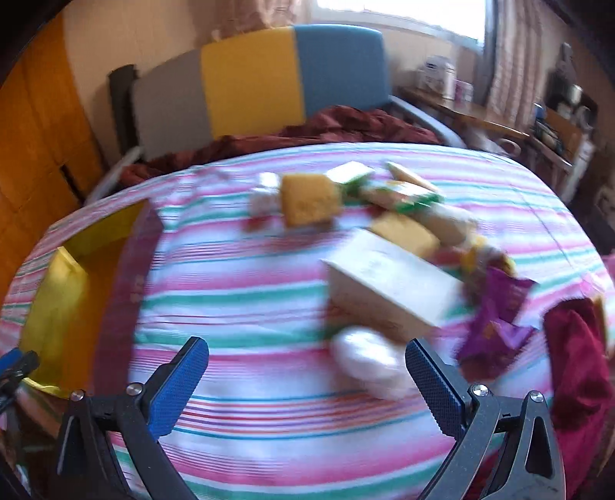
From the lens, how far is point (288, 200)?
25.2cm

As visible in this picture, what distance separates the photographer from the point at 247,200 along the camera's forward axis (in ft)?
1.07

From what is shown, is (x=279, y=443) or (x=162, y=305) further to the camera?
(x=162, y=305)

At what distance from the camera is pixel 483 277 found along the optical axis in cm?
17.8

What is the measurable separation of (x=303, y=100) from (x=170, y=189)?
66.9 cm

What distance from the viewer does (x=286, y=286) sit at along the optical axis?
229mm

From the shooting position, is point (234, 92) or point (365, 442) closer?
point (365, 442)

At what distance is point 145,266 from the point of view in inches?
9.51

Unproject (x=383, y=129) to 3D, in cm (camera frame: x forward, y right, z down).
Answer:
(57.8, 22.6, -41.0)

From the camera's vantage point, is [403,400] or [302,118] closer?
[403,400]

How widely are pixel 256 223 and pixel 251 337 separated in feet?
0.50

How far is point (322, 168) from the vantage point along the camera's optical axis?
1.225 ft

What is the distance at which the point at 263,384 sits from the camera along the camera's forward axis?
169 mm

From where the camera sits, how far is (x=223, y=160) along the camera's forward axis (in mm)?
436

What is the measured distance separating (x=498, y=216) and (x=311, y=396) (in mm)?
379

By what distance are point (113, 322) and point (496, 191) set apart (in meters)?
0.61

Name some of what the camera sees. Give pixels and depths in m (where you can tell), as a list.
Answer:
- tray (65,285)
- white carton (388,289): 0.165 m
- purple wrapper (496,308): 0.151 m
- cluttered shelf (557,127)
- orange sponge (308,200): 0.261 m

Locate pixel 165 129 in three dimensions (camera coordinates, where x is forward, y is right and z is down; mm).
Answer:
(754, -605, -603)
